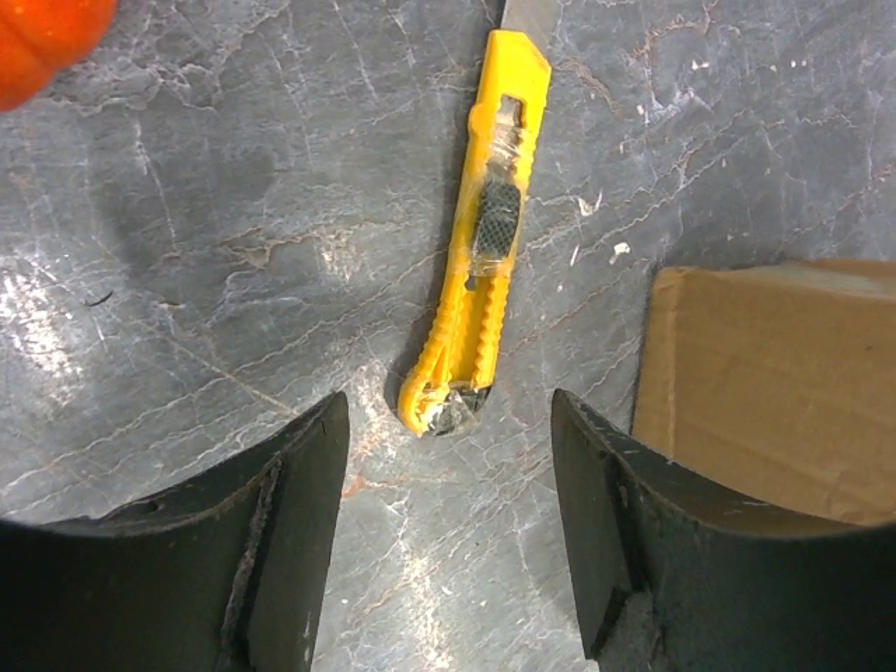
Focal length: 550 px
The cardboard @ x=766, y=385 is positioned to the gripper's right.
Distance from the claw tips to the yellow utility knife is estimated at 31 millimeters.
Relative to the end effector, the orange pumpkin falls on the left.
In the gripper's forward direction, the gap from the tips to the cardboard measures 25 millimeters.
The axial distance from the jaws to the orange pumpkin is 18 millimeters.
